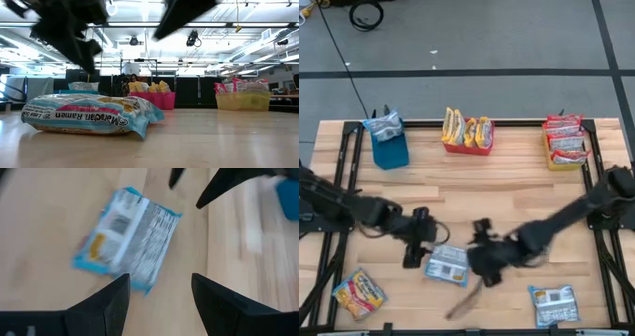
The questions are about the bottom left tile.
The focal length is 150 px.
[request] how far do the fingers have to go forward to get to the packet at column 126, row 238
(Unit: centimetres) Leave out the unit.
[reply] 9.8
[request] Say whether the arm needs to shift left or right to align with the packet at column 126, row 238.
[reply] left
